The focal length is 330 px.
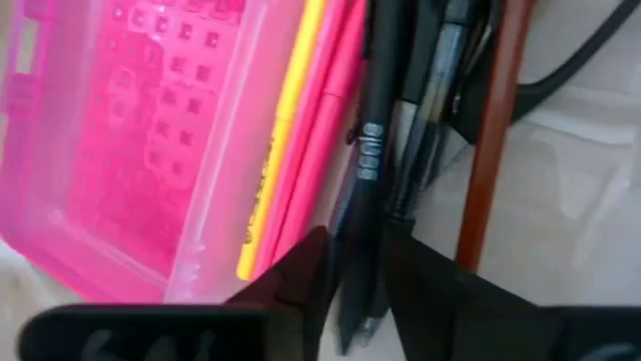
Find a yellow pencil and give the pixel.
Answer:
(280,130)

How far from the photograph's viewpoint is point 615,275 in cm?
8.8

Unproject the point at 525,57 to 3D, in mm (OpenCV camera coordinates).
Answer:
(61, -37, 96)

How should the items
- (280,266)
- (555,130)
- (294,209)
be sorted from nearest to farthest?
(280,266)
(555,130)
(294,209)

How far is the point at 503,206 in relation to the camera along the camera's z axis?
10.0 cm

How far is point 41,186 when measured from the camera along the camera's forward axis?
0.621ft

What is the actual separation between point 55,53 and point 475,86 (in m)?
0.217

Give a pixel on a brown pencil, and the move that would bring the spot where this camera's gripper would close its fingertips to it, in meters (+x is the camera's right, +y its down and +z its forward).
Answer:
(496, 120), offset (0.033, -0.034, -0.029)

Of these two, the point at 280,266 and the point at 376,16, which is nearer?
the point at 280,266

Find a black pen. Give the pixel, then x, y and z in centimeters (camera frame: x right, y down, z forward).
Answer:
[369, 150], at (1.4, -1.0, 9.9)

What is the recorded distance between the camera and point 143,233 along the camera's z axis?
0.190 m

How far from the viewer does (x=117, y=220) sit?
0.641 feet

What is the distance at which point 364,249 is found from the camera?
10.3 centimetres

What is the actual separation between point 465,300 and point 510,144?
0.203 feet

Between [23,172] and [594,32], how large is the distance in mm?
267

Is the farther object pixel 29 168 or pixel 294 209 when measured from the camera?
pixel 29 168

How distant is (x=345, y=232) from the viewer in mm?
103

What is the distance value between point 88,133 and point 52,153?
23 mm

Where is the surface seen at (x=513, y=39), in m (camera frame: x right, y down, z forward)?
(0.047, -0.035, 0.078)

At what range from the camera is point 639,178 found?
0.086 m
